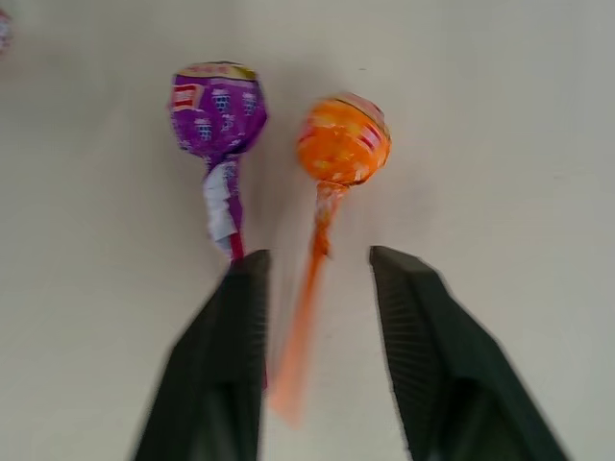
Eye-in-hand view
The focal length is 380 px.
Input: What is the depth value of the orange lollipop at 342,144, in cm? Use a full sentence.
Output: Along the camera's viewing axis, the orange lollipop at 342,144 is 10.7 centimetres out.
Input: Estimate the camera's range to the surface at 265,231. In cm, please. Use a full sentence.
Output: The range from the camera to the surface at 265,231 is 11.8 centimetres.
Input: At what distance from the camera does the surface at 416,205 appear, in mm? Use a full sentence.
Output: The camera is separated from the surface at 416,205 by 124 millimetres.
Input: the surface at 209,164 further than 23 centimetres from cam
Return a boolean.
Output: false
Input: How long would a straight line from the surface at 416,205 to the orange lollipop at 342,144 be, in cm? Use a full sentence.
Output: The orange lollipop at 342,144 lies at a distance from the surface at 416,205 of about 3.5 centimetres.
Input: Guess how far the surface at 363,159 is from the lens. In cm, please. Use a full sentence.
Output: Seen from the camera, the surface at 363,159 lies at a depth of 10.9 centimetres.
